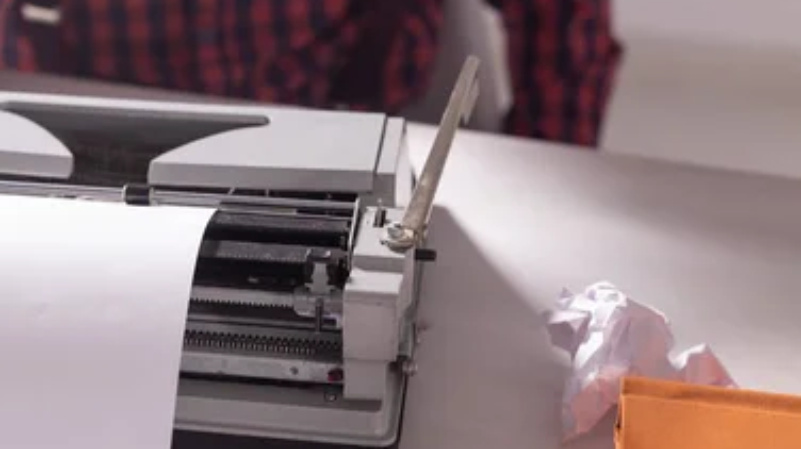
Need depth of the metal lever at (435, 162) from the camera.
113.2 cm
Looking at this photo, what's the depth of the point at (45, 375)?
107.4 cm
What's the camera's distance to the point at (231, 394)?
111.6 cm
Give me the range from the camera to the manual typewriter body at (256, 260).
110.7 cm
